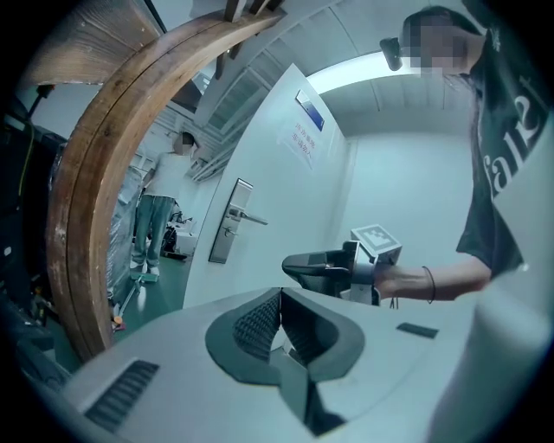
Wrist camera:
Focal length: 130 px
The spot at (209, 283) has a depth from the camera of 467 mm.
The camera is separated from the spot at (353, 231) by 209 mm.
The distance between the camera and the spot at (226, 128) comes out to 1973 mm.
The spot at (305, 300) has a depth from the camera of 79 mm.
Along the camera's viewing axis, the spot at (174, 262) is 2012 mm out.
The spot at (270, 149) lies at roughly 547 mm from the camera.
Taking depth into account, the spot at (305, 300) and the spot at (270, 149) are 607 mm apart.
